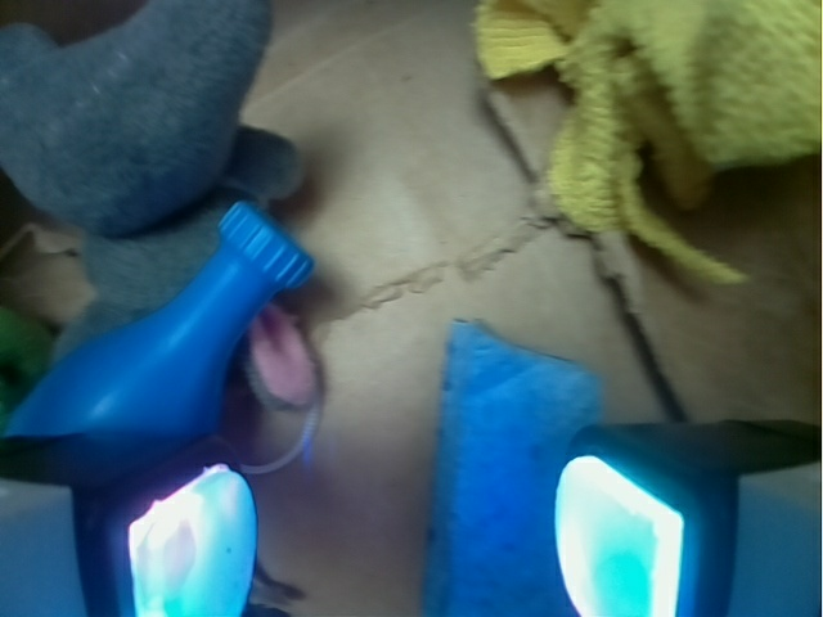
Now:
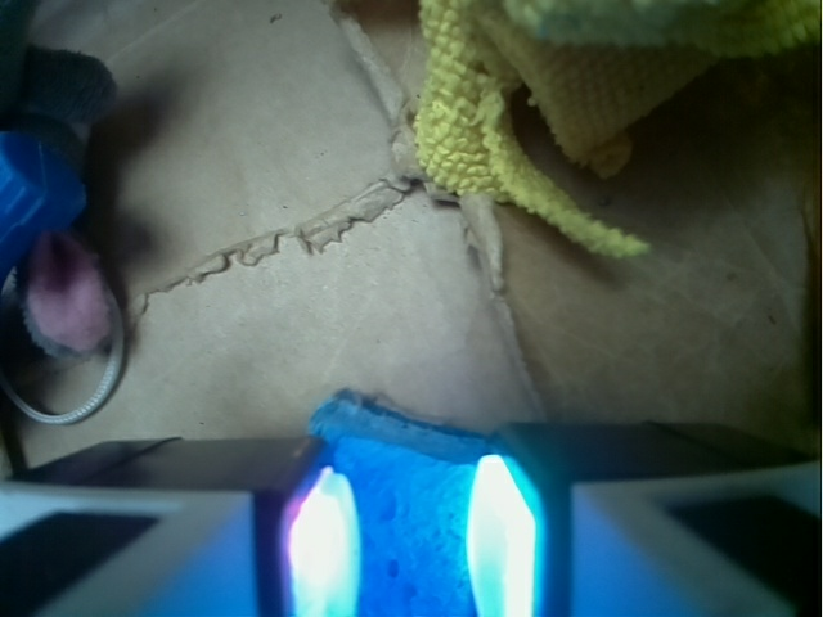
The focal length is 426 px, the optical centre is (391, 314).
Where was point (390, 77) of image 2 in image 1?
[528, 135]
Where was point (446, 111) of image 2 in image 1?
[597, 170]
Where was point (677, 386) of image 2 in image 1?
[751, 365]
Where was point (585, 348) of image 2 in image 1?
[692, 343]
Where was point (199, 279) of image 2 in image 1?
[375, 307]
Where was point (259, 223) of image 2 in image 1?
[421, 256]
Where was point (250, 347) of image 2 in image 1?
[424, 362]
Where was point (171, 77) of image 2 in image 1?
[318, 129]
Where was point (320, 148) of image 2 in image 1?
[465, 192]
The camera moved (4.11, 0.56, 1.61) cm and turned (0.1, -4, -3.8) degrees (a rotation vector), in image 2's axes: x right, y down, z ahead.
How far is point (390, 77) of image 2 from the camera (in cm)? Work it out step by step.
In image 1: (528, 135)
Lens distortion: small
Without the rotation = (528, 135) rotated by (-0.1, 4, 3.8) degrees = (573, 142)
Parallax in x = 573 - 390 = 183 px
Pixels from centre = 573 - 391 = 182 px
Depth = (focal length · move right - pixels from centre · move ahead) / parallax = (426 · 4.11 - 182 · 1.61) / 183 = (1750.86 - 293.02) / 183 = 1457.84 / 183 = 8.0 cm
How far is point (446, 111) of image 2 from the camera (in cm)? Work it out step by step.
In image 1: (597, 170)
Lens distortion: small
Without the rotation = (597, 170) rotated by (-0.1, 4, 3.8) degrees = (644, 181)
Parallax in x = 644 - 446 = 198 px
Pixels from centre = 644 - 391 = 253 px
Depth = (focal length · move right - pixels from centre · move ahead) / parallax = (426 · 4.11 - 253 · 1.61) / 198 = (1750.86 - 407.33) / 198 = 1343.53 / 198 = 6.8 cm
